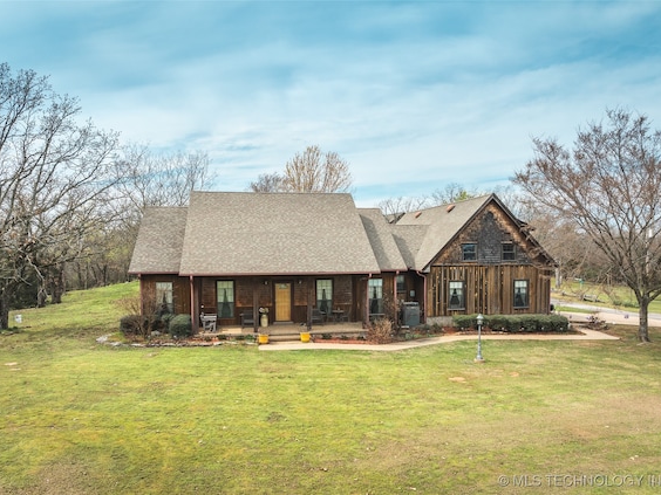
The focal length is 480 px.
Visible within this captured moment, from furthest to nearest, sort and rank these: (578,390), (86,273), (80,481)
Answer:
1. (86,273)
2. (578,390)
3. (80,481)

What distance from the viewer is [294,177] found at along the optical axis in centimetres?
4916

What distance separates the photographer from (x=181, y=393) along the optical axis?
1262 cm

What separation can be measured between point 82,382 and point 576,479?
12.3 m

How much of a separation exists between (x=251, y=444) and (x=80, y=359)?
10.2 meters

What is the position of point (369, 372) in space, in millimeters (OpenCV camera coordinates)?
(1254, 4001, 15379)

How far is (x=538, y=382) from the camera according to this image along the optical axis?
47.9 feet

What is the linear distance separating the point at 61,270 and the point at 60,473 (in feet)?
108

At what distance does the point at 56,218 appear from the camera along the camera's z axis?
73.8 feet

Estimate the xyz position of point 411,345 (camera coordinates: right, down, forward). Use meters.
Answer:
(3.38, 4.08, 19.97)

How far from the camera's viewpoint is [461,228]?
2383 cm

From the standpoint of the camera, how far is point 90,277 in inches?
2265

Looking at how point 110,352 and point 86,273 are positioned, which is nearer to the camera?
point 110,352

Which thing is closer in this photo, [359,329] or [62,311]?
[359,329]

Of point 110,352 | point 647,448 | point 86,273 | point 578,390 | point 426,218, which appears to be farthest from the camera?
point 86,273

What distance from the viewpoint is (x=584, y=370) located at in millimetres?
16213

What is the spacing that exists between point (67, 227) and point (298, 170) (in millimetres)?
28168

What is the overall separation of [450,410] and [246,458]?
212 inches

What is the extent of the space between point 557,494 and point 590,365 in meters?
10.9

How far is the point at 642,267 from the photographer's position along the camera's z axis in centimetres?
2046

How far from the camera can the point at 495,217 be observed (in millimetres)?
24419

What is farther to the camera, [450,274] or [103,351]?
[450,274]

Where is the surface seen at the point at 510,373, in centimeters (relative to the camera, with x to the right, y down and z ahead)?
(582, 409, 1554)
